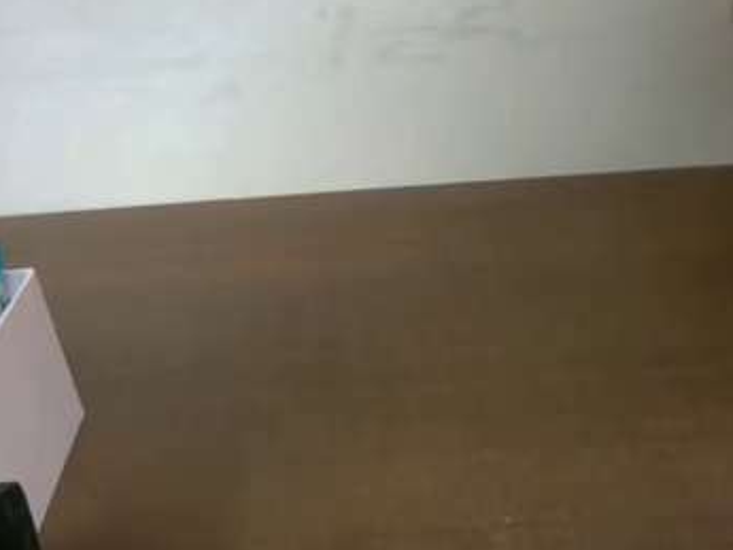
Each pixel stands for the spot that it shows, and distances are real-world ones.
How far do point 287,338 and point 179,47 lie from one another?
284 millimetres

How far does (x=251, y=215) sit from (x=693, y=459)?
391mm

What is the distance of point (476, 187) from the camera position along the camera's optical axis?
615 millimetres

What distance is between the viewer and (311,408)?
370 mm

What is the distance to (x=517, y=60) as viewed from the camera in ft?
1.886

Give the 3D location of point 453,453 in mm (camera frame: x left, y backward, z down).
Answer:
(-42, -336, 87)

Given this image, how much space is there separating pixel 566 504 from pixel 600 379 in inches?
3.67

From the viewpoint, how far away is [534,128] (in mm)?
603

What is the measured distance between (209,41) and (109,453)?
1.159ft

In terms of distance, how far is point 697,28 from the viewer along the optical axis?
56.4 centimetres

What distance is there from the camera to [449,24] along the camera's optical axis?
0.559m

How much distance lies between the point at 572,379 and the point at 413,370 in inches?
3.45

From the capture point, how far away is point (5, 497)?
3.31 inches

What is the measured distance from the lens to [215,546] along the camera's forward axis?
0.297m

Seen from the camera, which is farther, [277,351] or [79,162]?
[79,162]

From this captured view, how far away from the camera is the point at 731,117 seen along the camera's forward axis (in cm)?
60.4

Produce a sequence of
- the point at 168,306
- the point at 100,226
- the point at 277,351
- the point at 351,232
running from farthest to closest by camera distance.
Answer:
the point at 100,226, the point at 351,232, the point at 168,306, the point at 277,351

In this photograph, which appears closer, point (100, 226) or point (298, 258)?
point (298, 258)

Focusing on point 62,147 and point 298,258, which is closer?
point 298,258

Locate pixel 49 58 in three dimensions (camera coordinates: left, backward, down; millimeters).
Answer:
(262, -565, -179)

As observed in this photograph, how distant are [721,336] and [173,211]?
441 mm

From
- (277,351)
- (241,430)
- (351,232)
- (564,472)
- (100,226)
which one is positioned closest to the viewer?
(564,472)

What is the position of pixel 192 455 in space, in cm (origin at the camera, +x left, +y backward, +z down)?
(8.7, -34.5, 9.0)
